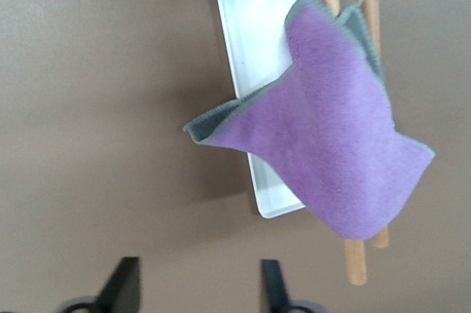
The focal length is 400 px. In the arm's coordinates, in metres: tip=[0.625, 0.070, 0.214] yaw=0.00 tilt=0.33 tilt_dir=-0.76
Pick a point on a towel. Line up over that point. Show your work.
Towel: at (336, 150)
Spot straight below the gripper: (155, 140)
Error right in the picture ≈ 0.108 m
Error up in the picture ≈ 0.024 m (as if seen from straight overhead; perspective puts the point's pixel below the landing spot)
Picture right, in the arm's axes = (cos(yaw), sin(yaw)) = (cos(0.00), sin(0.00)) = (1.000, 0.000)
Picture up, in the arm's axes = (-sin(yaw), cos(yaw)) = (0.000, 1.000)
Move = error right × picture right + error up × picture up = 0.108 × (1.000, 0.000) + 0.024 × (0.000, 1.000) = (0.108, 0.024) m
New position = tip + move = (0.625, 0.070) + (0.108, 0.024) = (0.733, 0.094) m
Distance to move = √(0.108² + 0.024²) = 0.111 m
Lined up before the move (within 0.02 m)? 0.111 ≥ 0.02, so no
